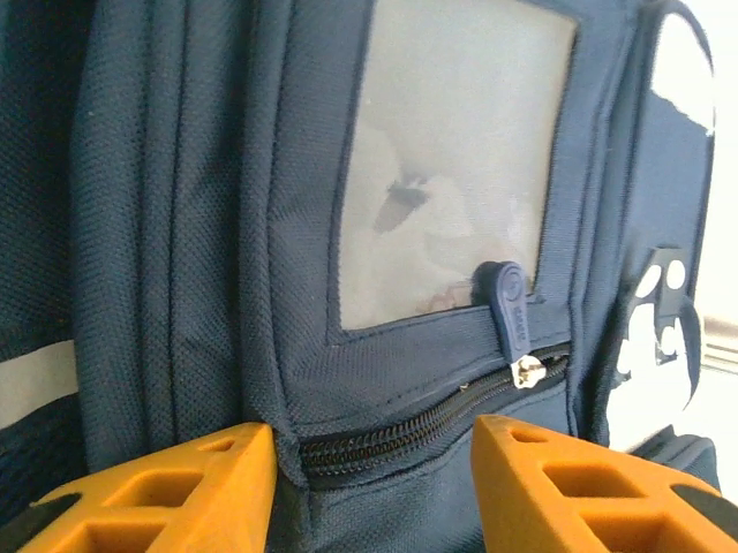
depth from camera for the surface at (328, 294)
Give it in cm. Approximately 9.8 centimetres
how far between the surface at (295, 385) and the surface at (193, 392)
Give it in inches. Approximately 0.8 inches
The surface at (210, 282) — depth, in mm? Approximately 82 millimetres
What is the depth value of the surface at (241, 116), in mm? Approximately 83 millimetres
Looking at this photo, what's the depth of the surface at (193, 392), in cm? Approximately 8.1 centimetres
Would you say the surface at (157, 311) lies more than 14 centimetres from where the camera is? No
